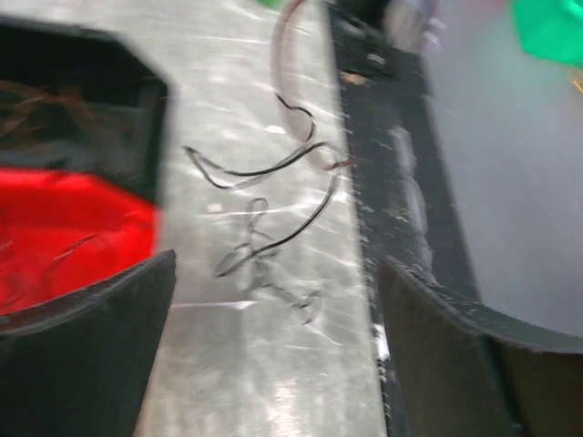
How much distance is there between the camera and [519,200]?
40.8cm

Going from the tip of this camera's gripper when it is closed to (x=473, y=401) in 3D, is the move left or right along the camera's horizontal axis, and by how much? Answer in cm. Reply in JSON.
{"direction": "right", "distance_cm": 4.3}

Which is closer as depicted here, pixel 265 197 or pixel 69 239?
pixel 69 239

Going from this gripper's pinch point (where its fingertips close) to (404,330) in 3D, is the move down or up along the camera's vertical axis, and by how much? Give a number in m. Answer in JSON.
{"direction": "down", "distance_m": 0.018}

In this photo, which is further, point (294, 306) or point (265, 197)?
point (265, 197)

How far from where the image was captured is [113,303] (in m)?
0.098

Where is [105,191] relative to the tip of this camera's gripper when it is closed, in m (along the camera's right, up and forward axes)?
(-0.115, 0.037, 0.082)

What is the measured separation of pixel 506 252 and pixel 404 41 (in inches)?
11.42

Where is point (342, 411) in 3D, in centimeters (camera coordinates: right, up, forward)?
(4.1, -15.3, 28.3)

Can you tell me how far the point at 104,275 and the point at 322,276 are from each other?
0.179m

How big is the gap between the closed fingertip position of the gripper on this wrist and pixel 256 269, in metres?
0.162

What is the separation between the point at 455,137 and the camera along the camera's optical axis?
417 mm

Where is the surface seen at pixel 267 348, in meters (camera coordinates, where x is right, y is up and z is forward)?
(-0.018, -0.103, 0.287)

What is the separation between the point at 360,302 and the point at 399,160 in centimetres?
16.3

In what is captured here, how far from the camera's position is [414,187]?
14.82 inches

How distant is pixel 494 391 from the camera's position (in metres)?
0.065

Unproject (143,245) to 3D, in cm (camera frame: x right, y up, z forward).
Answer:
(-10.5, -1.8, 25.5)

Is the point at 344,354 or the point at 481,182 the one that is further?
the point at 481,182

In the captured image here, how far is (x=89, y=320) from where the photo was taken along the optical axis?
0.284ft

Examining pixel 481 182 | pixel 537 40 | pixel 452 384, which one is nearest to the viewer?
pixel 452 384

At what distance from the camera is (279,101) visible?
0.377m

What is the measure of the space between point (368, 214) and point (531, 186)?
22.4cm

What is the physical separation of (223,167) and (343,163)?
0.405 ft

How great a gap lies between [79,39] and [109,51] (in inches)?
0.80

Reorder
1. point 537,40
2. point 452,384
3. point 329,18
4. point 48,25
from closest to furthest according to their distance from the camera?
point 452,384 < point 48,25 < point 329,18 < point 537,40

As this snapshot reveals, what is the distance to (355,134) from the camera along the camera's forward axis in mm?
385

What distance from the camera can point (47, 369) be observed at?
0.235 feet
